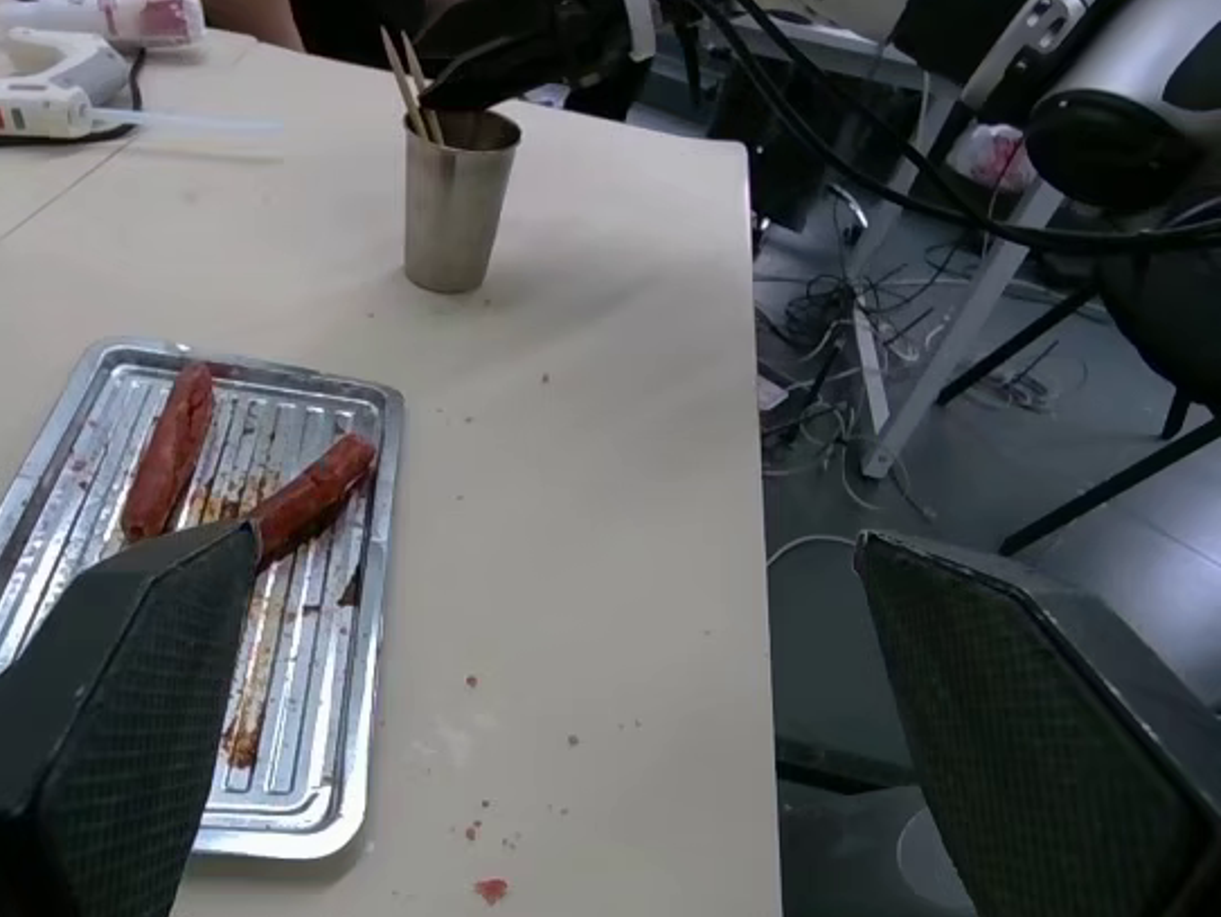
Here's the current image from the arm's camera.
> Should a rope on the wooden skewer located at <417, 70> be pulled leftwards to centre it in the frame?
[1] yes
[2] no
2
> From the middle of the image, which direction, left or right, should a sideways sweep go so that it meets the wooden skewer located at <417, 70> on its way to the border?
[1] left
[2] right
1
